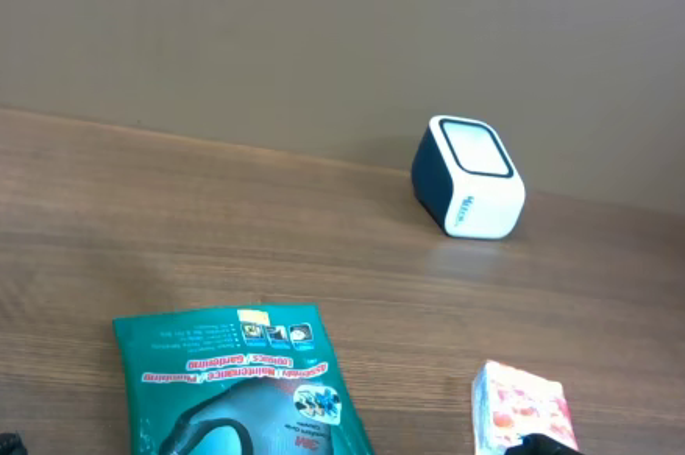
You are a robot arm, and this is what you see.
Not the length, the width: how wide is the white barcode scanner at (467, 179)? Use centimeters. Around 11.7 cm
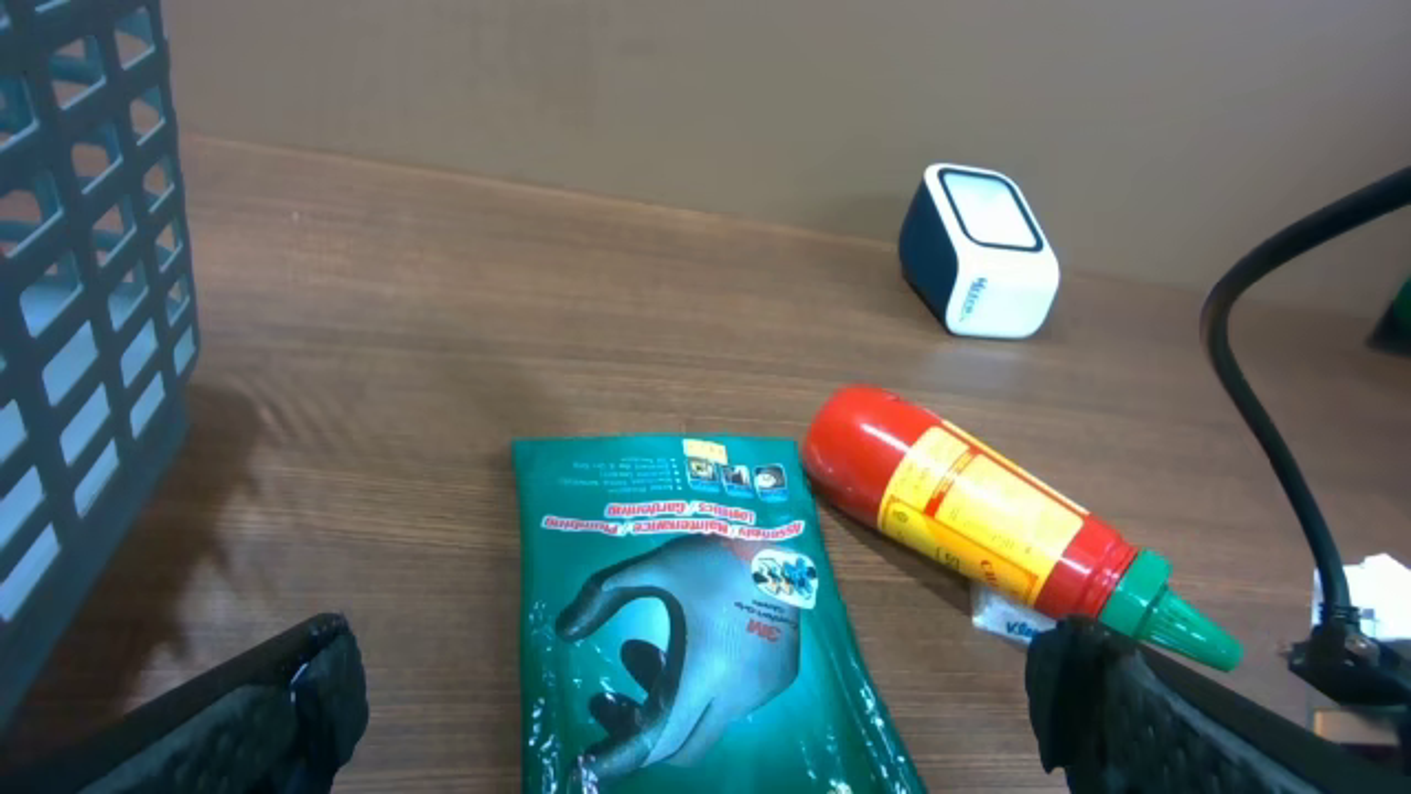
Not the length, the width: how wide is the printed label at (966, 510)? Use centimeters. Around 5.0 cm
